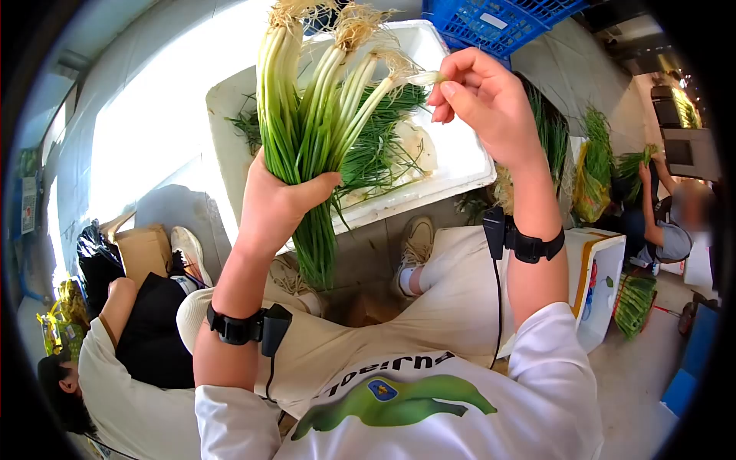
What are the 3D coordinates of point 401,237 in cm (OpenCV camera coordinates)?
(10.7, -0.4, 76.1)

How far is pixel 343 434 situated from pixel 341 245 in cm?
58.4

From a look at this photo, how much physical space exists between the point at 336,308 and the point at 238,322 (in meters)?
0.52

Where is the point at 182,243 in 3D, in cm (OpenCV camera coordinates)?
(-62.3, 1.4, 61.3)

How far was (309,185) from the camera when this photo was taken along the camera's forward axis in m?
0.20

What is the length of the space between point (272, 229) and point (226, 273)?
0.08 meters

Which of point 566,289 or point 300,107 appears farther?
point 566,289

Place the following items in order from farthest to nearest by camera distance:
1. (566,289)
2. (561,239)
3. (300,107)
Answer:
(566,289), (561,239), (300,107)

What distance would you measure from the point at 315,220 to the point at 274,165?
0.08m

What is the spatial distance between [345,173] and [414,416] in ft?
1.99

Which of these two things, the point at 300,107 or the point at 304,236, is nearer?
the point at 300,107

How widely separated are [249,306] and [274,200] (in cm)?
12.4

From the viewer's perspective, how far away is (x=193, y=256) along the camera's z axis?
642 millimetres

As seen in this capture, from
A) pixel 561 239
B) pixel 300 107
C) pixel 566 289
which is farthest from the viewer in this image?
pixel 566 289

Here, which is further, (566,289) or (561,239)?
(566,289)

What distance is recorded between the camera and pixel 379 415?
0.746 ft

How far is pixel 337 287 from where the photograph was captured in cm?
77.1

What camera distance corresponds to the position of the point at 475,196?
0.76m

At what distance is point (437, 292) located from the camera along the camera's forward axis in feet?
1.55

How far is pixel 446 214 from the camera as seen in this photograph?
0.78 m

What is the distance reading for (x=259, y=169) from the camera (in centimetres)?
19.9

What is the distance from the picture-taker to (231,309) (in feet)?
0.72

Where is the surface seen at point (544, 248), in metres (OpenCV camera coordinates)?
(0.202, 0.011, 0.216)
